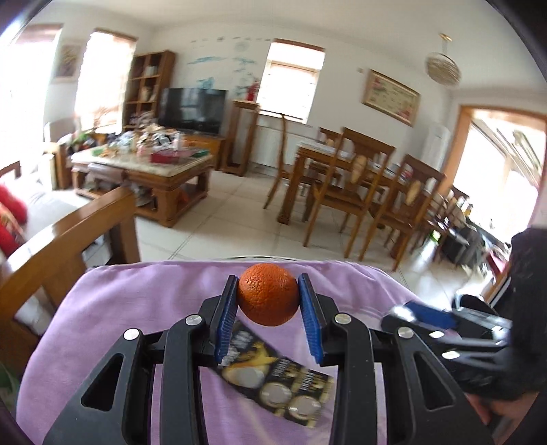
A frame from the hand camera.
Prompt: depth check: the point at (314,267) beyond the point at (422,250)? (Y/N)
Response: N

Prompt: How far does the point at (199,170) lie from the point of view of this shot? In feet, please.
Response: 6.0

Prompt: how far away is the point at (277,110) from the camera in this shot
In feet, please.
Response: 10.2

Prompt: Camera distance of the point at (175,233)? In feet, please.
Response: 5.0

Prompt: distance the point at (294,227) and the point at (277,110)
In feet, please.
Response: 7.2

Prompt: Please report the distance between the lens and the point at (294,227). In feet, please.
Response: 6.8

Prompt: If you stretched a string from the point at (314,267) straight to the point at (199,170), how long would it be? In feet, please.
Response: 5.9

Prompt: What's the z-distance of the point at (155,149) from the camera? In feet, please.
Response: 5.2

